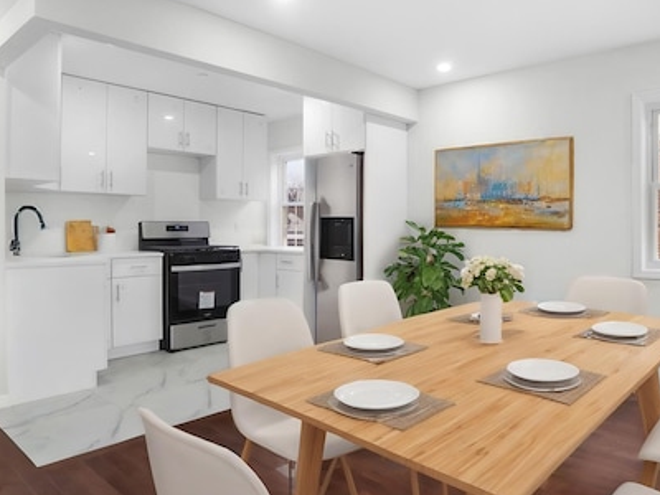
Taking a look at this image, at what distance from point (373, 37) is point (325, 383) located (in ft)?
8.91

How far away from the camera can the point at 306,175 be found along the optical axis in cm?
491

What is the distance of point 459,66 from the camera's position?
13.2 feet

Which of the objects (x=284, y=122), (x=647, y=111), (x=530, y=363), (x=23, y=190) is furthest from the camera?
(x=284, y=122)

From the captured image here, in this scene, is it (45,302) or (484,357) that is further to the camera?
(45,302)

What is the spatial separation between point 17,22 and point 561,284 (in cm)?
389

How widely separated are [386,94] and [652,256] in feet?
8.05

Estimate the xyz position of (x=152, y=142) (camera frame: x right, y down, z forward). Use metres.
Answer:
(-1.73, -1.03, 5.01)

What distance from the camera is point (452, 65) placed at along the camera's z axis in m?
3.97

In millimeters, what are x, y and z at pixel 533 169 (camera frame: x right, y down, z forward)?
(1629, -627, 3917)

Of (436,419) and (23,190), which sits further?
(23,190)

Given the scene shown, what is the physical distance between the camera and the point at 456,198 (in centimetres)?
438

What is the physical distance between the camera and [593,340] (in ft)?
6.40

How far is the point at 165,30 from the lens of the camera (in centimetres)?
288

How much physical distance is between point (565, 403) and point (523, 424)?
0.19 metres

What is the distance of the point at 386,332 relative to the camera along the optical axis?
2.16 meters

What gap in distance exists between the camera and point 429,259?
168 inches

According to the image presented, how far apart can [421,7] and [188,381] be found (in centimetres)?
307

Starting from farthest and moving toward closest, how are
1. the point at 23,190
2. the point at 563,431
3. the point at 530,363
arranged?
the point at 23,190 → the point at 530,363 → the point at 563,431

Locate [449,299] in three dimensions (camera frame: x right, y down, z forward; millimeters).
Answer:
(1086, 465, 4492)

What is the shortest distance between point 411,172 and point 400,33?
62.1 inches

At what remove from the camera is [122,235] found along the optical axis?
5.19 metres

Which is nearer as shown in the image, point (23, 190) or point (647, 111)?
point (647, 111)
